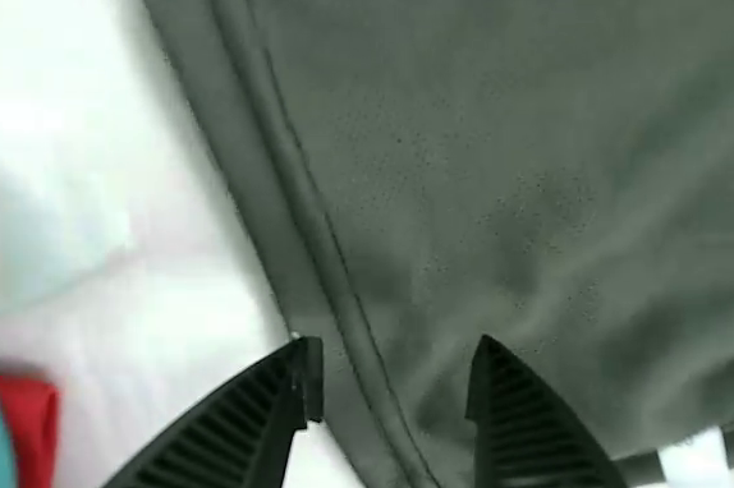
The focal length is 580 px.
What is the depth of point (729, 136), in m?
0.124
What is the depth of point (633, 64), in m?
0.118
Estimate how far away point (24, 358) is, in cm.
14.8
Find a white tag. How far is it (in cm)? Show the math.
Pixel: (696, 464)
Edge pixels: (663, 474), (727, 459)
Size in the image = sqrt((727 - 663)^2 + (474 - 459)^2) = 66 px
Real size: about 1.9 cm
Depth = focal length * real size / size in the image = 580 * 1.9 / 66 = 16.7 cm
